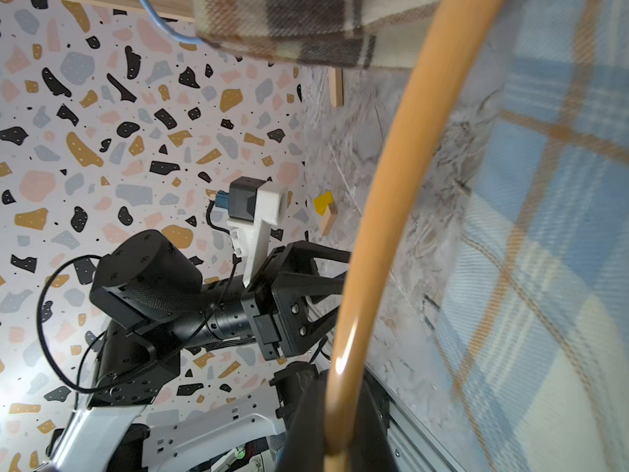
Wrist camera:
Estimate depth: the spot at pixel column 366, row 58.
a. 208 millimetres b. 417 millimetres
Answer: a.
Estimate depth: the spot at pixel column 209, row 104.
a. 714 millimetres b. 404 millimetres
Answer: a.
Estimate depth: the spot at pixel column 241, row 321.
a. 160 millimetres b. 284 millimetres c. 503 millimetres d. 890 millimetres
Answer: b.
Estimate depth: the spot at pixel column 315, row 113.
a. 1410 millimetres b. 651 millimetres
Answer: b.
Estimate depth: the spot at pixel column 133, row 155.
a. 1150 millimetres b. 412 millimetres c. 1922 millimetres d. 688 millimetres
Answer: d.
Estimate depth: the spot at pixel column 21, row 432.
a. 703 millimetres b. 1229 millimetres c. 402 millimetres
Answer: a.
